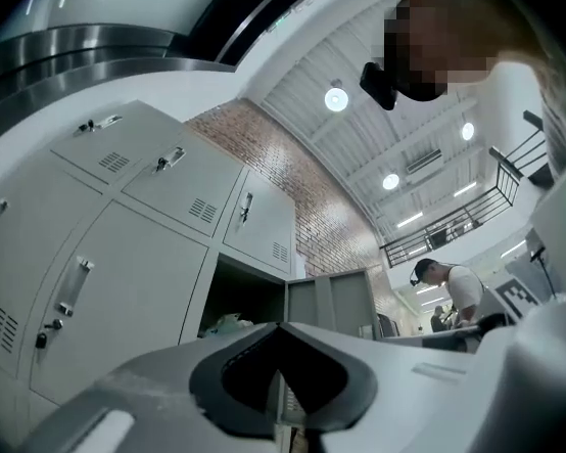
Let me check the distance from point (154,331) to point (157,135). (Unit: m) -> ~0.592 meters
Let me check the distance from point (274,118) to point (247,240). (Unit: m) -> ~3.972 meters
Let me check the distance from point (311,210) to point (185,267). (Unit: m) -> ~1.791 meters
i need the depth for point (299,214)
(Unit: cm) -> ~169.6 centimeters
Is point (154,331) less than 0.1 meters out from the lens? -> no
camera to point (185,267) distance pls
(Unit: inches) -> ~11.5 inches
